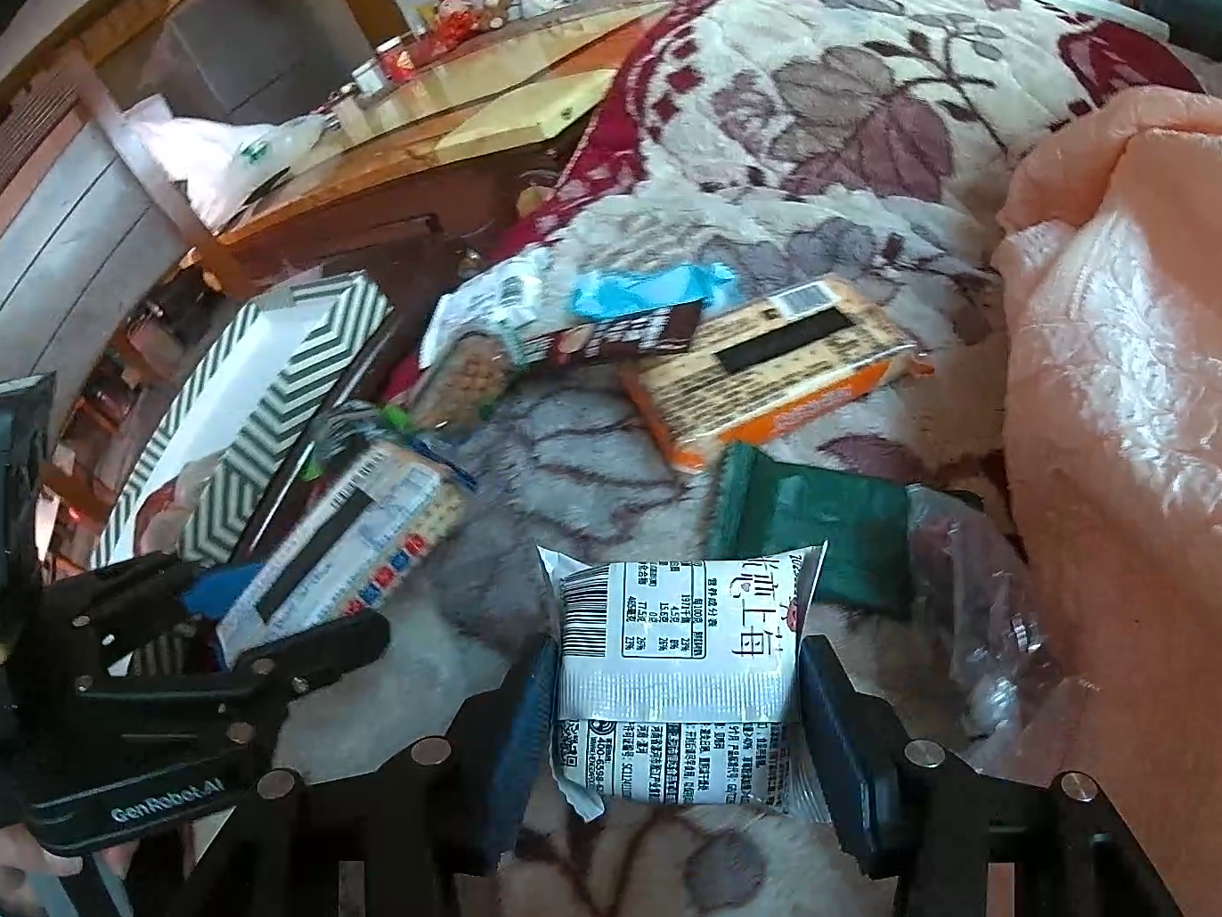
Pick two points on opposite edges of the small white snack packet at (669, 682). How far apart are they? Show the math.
True span: about 4.8 cm
Edge pixels: (557, 685), (796, 679)
Apparent span = sqrt((796 - 557)^2 + (685 - 679)^2) = 239 px
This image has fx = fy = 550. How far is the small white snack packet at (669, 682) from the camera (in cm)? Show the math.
Distance from the camera = focal length * true span / apparent span = 550 * 4.8 / 239 = 11.0 cm
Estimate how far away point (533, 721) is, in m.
0.092
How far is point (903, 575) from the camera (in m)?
0.167
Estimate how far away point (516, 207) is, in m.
0.557
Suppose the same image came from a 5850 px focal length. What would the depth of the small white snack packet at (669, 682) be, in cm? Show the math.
Distance from the camera = focal length * true span / apparent span = 5850 * 4.8 / 239 = 117.5 cm
